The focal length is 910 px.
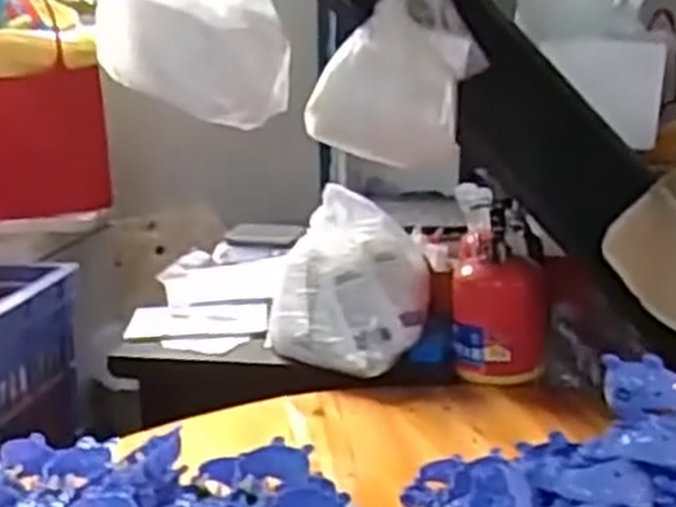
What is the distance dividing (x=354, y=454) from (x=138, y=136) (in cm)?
165.2

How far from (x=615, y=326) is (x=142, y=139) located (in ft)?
4.873

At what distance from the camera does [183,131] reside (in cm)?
250.4

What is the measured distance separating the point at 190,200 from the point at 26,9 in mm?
791

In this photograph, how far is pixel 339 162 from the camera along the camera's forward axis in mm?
2379

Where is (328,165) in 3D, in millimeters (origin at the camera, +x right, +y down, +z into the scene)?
(-23, -230, 2394)

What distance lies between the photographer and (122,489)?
74.6cm

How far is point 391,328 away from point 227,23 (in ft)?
1.538

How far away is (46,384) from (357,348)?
54.6 cm

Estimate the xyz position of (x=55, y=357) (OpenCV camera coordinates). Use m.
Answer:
(-0.473, 0.174, 1.526)

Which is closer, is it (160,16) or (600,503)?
(600,503)

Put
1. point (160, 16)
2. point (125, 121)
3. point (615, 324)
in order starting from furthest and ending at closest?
point (125, 121) → point (615, 324) → point (160, 16)

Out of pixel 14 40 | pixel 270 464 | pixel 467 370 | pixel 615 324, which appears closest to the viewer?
pixel 270 464

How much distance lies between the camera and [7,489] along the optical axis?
2.543ft

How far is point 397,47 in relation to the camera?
1.208 metres

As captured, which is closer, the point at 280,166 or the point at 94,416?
the point at 94,416

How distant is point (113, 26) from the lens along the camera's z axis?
49.36 inches

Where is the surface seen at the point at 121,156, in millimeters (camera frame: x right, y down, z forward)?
(-591, -265, 2507)

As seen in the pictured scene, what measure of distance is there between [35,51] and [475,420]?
118.8 centimetres

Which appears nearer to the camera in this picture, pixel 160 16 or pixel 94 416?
pixel 160 16

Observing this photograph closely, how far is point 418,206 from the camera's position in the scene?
2.274 m

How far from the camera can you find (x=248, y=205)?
252.9cm

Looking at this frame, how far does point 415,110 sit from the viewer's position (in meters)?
1.203
